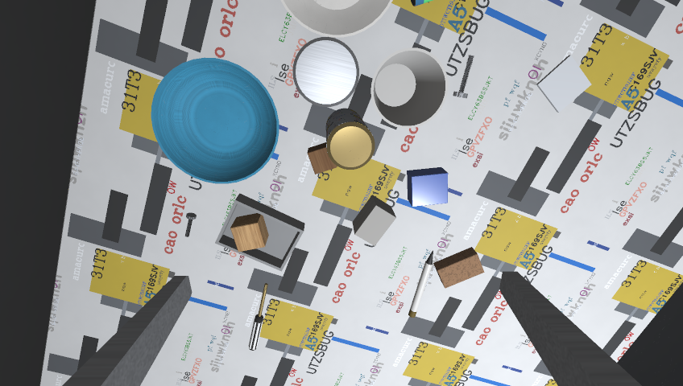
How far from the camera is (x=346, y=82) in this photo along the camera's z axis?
0.451 m

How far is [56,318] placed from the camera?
59.3 cm

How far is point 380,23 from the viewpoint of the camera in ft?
1.513

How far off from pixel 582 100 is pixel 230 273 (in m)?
0.596

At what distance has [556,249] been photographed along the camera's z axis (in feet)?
1.941

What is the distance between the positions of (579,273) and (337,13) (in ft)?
1.905

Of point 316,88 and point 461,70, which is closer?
point 316,88

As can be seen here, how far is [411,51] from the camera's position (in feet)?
1.301

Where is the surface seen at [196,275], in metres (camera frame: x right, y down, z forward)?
(-0.237, 0.135, 0.577)

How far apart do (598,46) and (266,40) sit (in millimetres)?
452

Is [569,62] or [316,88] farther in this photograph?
[569,62]

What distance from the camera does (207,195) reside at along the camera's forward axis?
0.531 m

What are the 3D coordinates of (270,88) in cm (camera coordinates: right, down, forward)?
(-9.8, -14.3, 48.3)

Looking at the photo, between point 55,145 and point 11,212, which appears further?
point 55,145

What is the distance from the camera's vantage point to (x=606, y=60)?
1.608ft

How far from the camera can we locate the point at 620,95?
50.8 cm

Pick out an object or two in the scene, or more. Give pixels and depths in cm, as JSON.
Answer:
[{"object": "bolt", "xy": [465, 79], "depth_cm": 47.8}, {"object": "bowl", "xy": [215, 121], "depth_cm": 49.0}, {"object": "block", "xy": [373, 220], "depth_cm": 50.9}, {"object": "cube", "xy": [320, 158], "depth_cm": 48.6}, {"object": "can", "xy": [349, 140], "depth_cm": 37.7}]

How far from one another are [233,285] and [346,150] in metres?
0.342
